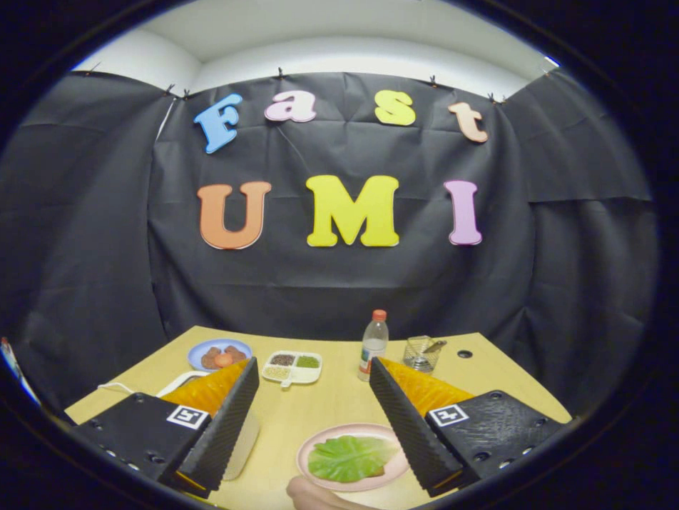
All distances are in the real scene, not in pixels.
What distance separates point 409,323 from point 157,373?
94.3 centimetres

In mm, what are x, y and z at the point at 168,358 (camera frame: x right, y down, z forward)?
(-531, 375, 497)

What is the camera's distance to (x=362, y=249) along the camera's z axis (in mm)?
878

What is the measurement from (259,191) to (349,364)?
2.608ft

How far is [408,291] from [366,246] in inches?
10.49

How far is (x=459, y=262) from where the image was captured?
87.0 cm

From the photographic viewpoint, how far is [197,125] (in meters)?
0.814

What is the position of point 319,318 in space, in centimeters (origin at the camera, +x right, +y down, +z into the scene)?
(-7.8, 28.9, 87.4)

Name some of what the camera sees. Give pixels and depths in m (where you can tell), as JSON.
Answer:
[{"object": "blue plate", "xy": [200, 350], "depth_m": 0.562}, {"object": "bare wooden table", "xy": [314, 416], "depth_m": 0.368}, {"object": "divided dish", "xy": [292, 368], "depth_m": 0.543}, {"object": "pink plate", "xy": [314, 445]}, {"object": "glass", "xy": [421, 353]}, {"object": "bottle", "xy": [373, 343], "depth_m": 0.501}]

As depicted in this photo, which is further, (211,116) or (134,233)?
(211,116)

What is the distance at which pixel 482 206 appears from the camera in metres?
0.839

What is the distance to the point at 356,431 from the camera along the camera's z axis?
1.037ft

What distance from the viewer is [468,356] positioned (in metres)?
0.586

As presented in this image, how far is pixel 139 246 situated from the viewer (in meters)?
0.722

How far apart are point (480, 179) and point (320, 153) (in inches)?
27.83

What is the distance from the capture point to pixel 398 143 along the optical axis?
84.3 cm
